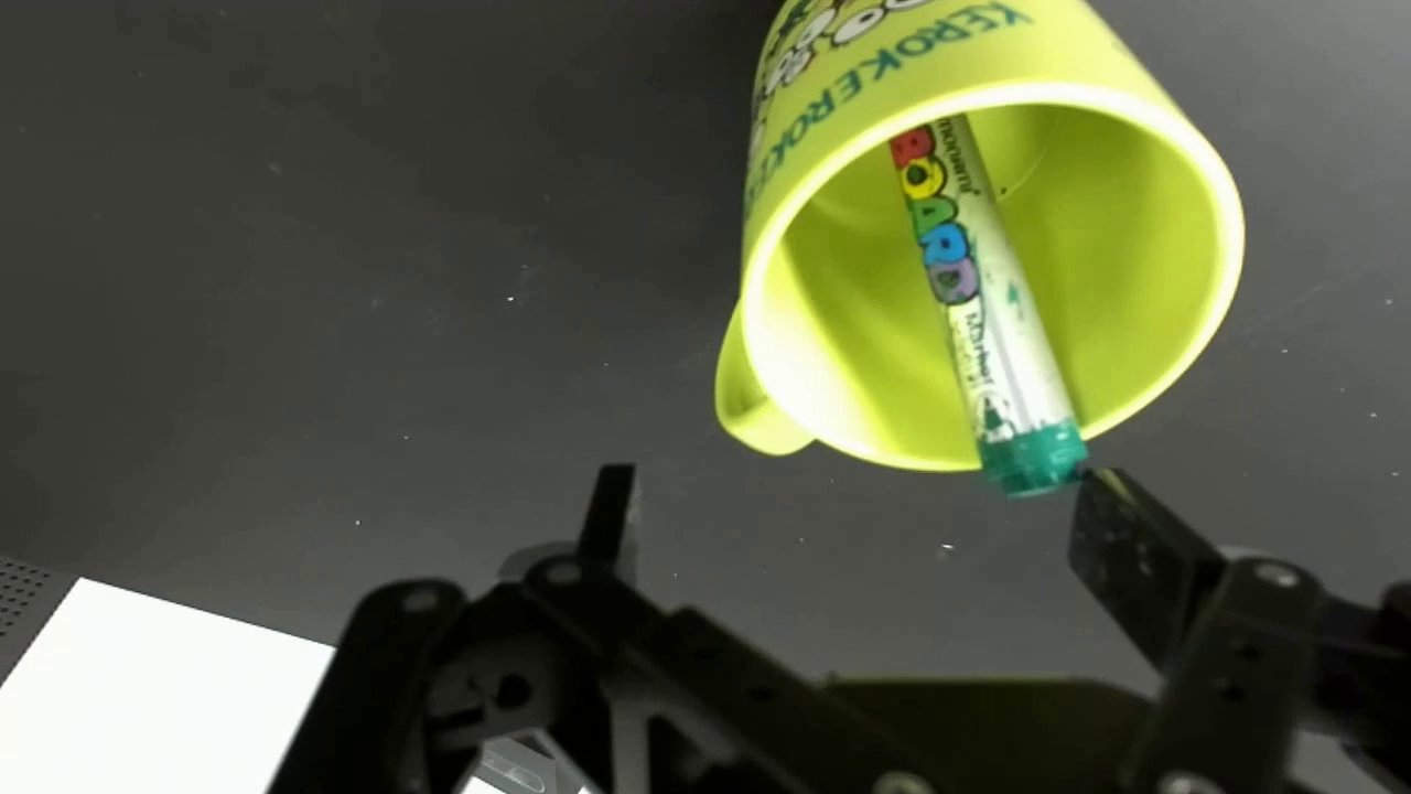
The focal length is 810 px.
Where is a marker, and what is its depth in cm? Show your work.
Pixel: (1031, 444)
Opposite edges: (946, 321), (1030, 293)
Apparent span = √((1030 - 946)² + (321 - 293)²) = 89 px
Real span ≈ 1.7 cm
Depth = focal length × real span / apparent span = 810 × 1.7 / 89 = 15.5 cm
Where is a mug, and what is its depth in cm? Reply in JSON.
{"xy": [1065, 78], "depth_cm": 11.7}
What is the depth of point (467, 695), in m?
0.110
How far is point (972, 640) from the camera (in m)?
0.407
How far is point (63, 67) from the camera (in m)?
0.225
